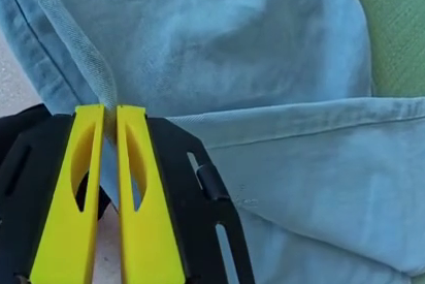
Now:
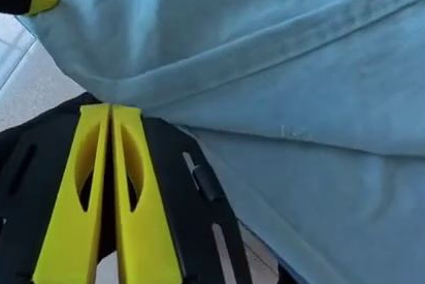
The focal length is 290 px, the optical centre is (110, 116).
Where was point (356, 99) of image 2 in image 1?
[293, 189]
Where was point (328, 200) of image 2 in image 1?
[251, 258]
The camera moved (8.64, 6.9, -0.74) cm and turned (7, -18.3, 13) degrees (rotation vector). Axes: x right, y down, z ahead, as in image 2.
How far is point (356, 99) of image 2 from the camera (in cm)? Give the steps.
Match in image 1: (293, 189)
Lens distortion: too large to triangulate
Estimated depth: about 20.6 cm
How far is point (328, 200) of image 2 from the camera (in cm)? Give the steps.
Match in image 1: (251, 258)
Lens distortion: too large to triangulate
Estimated depth: about 20.7 cm
